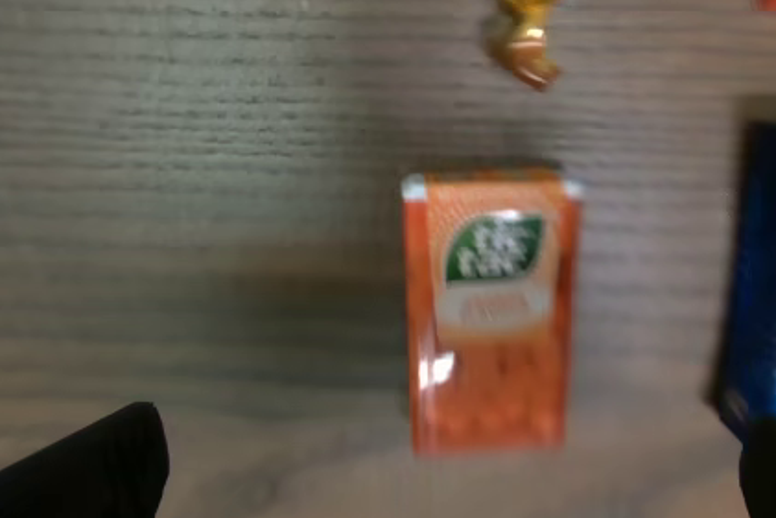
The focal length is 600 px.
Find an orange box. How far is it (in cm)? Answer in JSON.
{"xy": [493, 222], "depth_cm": 12.3}
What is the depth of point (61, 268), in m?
0.13
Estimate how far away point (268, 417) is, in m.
0.15
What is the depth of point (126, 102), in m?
0.12
